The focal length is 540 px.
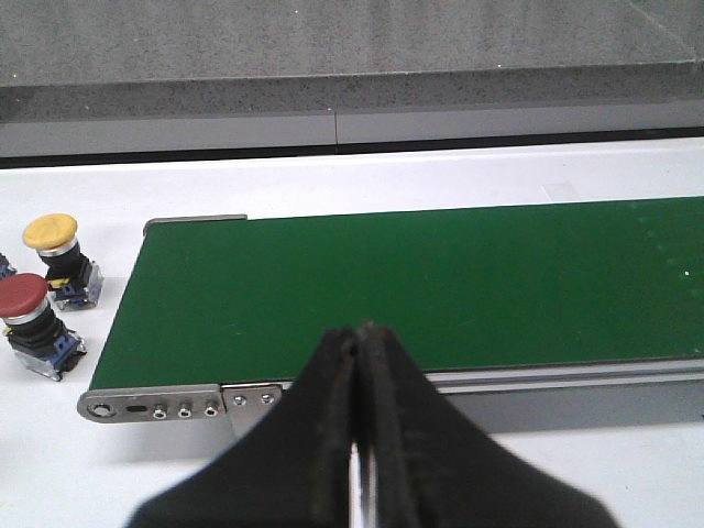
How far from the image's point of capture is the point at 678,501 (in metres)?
0.317

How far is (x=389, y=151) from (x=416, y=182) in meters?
0.079

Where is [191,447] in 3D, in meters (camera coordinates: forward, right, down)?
(0.352, -0.104, 0.135)

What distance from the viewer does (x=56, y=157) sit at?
0.607 meters

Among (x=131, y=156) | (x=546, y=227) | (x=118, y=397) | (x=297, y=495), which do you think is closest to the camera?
(x=297, y=495)

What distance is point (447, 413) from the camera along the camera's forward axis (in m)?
0.081

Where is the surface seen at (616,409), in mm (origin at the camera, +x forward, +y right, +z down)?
(365, 177, 114)

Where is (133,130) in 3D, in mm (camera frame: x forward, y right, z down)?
(586, -237, -118)

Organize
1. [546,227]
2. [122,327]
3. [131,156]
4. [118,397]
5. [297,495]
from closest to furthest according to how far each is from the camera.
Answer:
[297,495] < [118,397] < [122,327] < [546,227] < [131,156]

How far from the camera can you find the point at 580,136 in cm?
61.7

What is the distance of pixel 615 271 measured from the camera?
367mm

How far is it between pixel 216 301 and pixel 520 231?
224 millimetres

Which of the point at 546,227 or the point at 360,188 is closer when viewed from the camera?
the point at 546,227

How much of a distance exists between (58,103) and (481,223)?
44.5cm

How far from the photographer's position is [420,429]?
0.076 m

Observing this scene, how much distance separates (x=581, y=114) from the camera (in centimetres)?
59.7

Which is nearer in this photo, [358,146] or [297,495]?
[297,495]

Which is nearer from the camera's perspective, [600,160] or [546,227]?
[546,227]

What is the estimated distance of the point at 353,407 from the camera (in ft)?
0.320

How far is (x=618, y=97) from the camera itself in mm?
574

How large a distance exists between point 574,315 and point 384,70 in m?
0.320

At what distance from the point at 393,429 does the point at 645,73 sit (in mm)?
594

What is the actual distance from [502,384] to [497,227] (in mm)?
132
